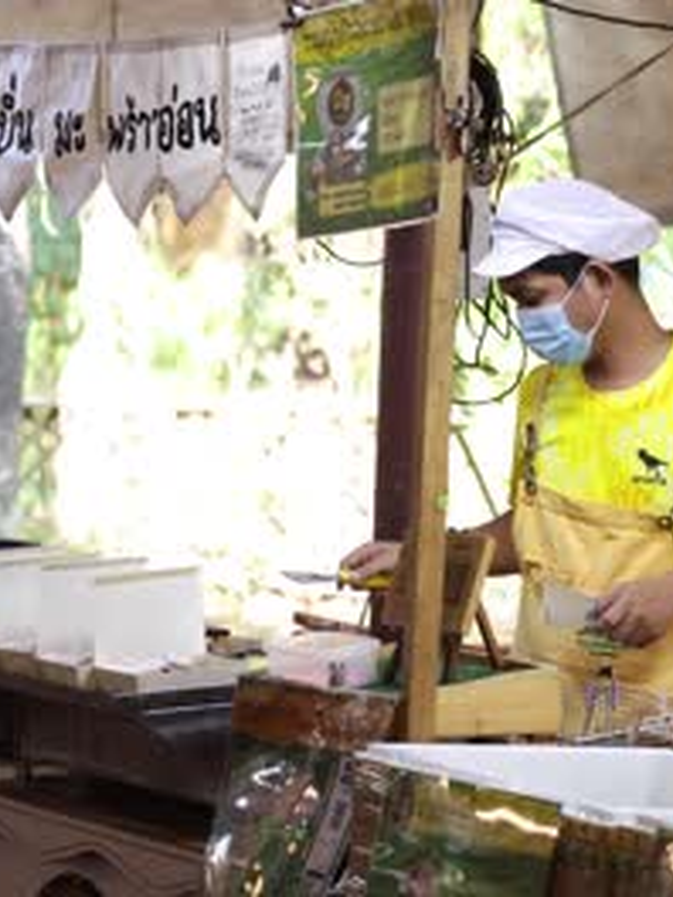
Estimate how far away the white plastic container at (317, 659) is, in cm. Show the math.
Edge pixels: (266, 655), (379, 661)
Physical size ≈ 18.8 cm
Size in the image = √((379 - 266)² + (661 - 655)²) = 113 px
Focal length ≈ 2340 px
Distance = focal length · physical size / size in the image = 2340 · 18.8 / 113 = 389.3 cm
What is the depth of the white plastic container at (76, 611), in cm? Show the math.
Edge pixels: (44, 567), (142, 567)
Physical size ≈ 17.6 cm
Size in the image = 142 - 44 = 98 px
Distance = focal length · physical size / size in the image = 2340 · 17.6 / 98 = 420.2 cm
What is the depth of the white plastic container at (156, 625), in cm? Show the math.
Edge pixels: (91, 621), (204, 622)
Physical size ≈ 20.1 cm
Size in the image = √((204 - 91)² + (622 - 621)²) = 113 px
Distance = focal length · physical size / size in the image = 2340 · 20.1 / 113 = 416.2 cm
